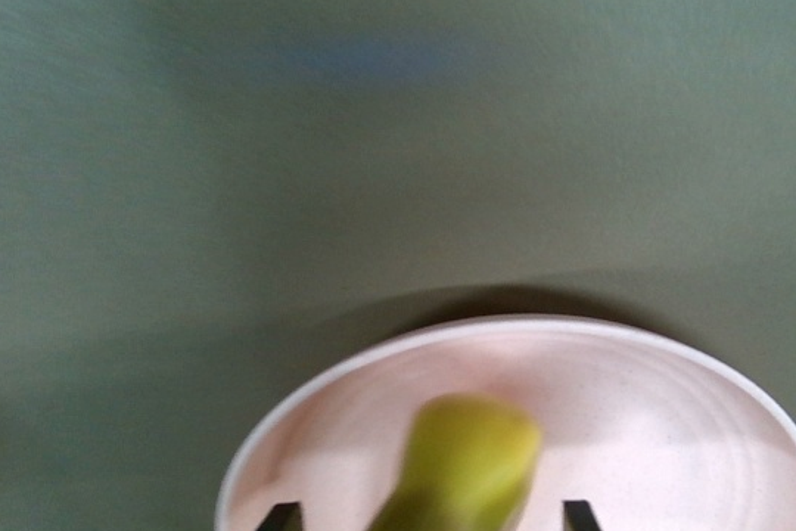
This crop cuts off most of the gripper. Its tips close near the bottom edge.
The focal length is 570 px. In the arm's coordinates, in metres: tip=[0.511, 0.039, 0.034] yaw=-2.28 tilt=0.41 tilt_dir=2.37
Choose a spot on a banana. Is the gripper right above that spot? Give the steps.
Banana: at (445, 508)
Spot straight below the gripper: (433, 525)
Offset right in the image ≈ 0.004 m
Offset up in the image ≈ 0.019 m
Image right, in the arm's axes = (cos(yaw), sin(yaw)) = (cos(-2.28), sin(-2.28)) = (-0.651, -0.759)
Image up, in the arm's axes = (-sin(yaw), cos(yaw)) = (0.759, -0.651)
Move = offset right × image right + offset up × image up = 0.004 × (-0.651, -0.759) + 0.019 × (0.759, -0.651) = (0.012, -0.015) m
New position = tip + move = (0.511, 0.039) + (0.012, -0.015) = (0.523, 0.024) m
Length of the move = √(0.012² + (-0.015)²) = 0.019 m
Lined up (within 0.02 m)? 0.019 < 0.02, so yes
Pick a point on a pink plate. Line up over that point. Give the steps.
Pink plate: at (689, 465)
Spot straight below the gripper: (433, 525)
Offset right in the image ≈ 0.078 m
Offset up in the image ≈ 0.004 m
Image right, in the arm's axes = (cos(yaw), sin(yaw)) = (cos(-2.28), sin(-2.28)) = (-0.651, -0.759)
Image up, in the arm's axes = (-sin(yaw), cos(yaw)) = (0.759, -0.651)
Move = offset right × image right + offset up × image up = 0.078 × (-0.651, -0.759) + 0.004 × (0.759, -0.651) = (-0.048, -0.062) m
New position = tip + move = (0.511, 0.039) + (-0.048, -0.062) = (0.463, -0.023) m
Length of the move = √((-0.048)² + (-0.062)²) = 0.078 m
Lined up before moving (within 0.02 m)? 0.078 ≥ 0.02, so no
